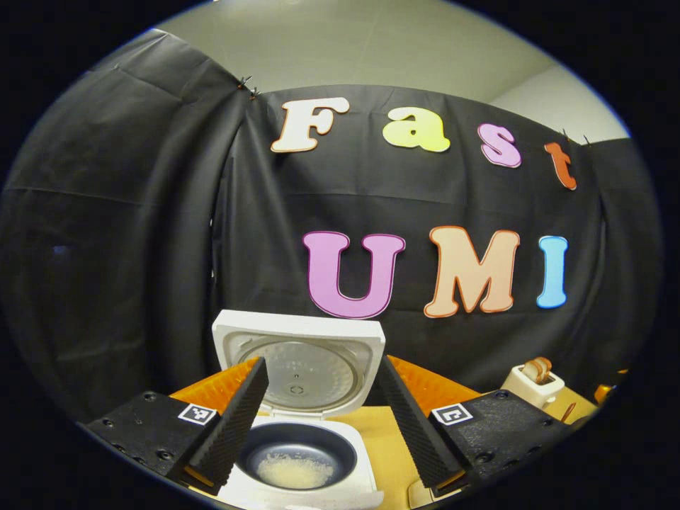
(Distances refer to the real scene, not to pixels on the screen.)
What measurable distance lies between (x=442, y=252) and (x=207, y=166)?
0.770 m

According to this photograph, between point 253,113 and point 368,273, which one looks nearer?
point 368,273

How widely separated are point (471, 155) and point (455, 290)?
494 millimetres

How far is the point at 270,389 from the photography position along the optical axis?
0.290 metres

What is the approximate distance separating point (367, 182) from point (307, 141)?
0.280 metres

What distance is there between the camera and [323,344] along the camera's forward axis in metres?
0.265

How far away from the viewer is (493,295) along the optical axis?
578 millimetres

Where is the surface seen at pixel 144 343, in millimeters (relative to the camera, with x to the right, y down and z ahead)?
(-481, 250, 363)

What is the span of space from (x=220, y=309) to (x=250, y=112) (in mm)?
877

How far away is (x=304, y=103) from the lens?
698mm

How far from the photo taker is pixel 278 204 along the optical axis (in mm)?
685

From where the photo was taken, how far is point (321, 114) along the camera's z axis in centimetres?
68.7

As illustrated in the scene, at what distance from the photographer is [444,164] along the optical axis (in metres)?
0.604

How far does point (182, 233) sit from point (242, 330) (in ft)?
1.500

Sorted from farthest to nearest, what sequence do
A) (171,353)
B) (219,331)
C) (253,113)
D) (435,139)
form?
1. (253,113)
2. (435,139)
3. (171,353)
4. (219,331)

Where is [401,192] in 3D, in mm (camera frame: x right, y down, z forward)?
(182, -208, 626)

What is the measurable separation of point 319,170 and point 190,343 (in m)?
0.734

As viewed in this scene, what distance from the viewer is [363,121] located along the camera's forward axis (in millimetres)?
658

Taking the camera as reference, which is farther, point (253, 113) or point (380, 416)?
point (253, 113)

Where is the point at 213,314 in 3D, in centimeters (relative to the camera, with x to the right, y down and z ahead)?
(-41.0, 22.2, 63.3)

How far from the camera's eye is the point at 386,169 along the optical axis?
638 mm

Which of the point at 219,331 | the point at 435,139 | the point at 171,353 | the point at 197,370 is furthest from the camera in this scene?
the point at 435,139
